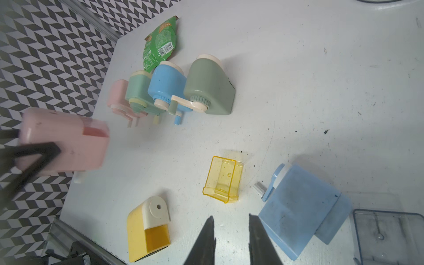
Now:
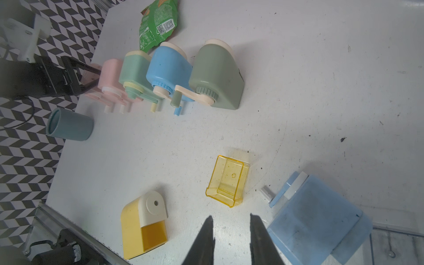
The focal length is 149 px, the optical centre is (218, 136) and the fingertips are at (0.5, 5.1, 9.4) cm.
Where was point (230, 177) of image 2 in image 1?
[226, 176]
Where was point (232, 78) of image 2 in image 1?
[222, 86]
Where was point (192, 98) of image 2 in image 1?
[187, 106]
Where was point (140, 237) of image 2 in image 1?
[144, 239]
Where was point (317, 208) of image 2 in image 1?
[300, 193]
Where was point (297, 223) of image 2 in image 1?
[283, 208]
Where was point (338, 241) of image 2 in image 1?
[320, 221]
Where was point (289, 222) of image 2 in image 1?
[276, 208]
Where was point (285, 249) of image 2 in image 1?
[273, 234]
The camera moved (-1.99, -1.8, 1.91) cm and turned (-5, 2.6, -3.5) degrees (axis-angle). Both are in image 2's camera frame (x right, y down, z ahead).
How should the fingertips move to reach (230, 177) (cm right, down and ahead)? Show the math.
Match in image 1: (226, 176)
Lens distortion: small
With the camera's turn undone = (226, 176) rotated by (5, -2.6, 3.5) degrees = (217, 163)
Shift in y = 163 - 177 = -14 px
Pixels from centre = 163 - 136 = 27 px
Depth = (focal length * move down - pixels from centre * move ahead) / shift = (149 * (-1.8) - 27 * 1.91) / (-14) = (-268.2 - 51.57) / (-14) = -319.77 / (-14) = 22.8 cm
Right of the camera ~ 1.8 cm
Down from the camera ~ 5.8 cm
From the fingertips = (right, down, depth) - fingertips = (1.8, 5.8, 22.8) - (0.5, 5.1, 9.4) = (1.3, 0.7, 13.4) cm
Between the fingers? no
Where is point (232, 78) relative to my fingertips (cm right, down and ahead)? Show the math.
Match in image 1: (222, 86)
Lens distortion: small
With the camera's turn undone = (222, 86) rotated by (5, -2.6, 3.5) degrees = (219, 71)
Shift in x = 219 - 232 = -13 px
Pixels from centre = 219 - 218 = 1 px
Depth = (focal length * move right - pixels from centre * move ahead) / shift = (149 * (-1.99) - 1 * 1.91) / (-13) = (-296.51 - 1.91) / (-13) = -298.42 / (-13) = 23.0 cm
Right of the camera ~ 2.2 cm
Down from the camera ~ -8.5 cm
From the fingertips = (right, down, depth) - fingertips = (2.2, -8.5, 23.0) - (0.5, 5.1, 9.4) = (1.7, -13.6, 13.6) cm
Between the fingers? no
